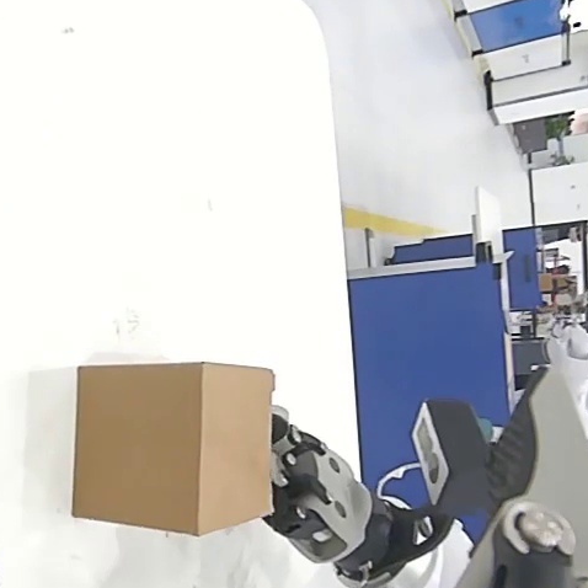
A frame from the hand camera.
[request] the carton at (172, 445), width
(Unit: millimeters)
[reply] Approximately 104 mm.
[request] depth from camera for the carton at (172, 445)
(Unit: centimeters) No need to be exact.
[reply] Approximately 28 cm.
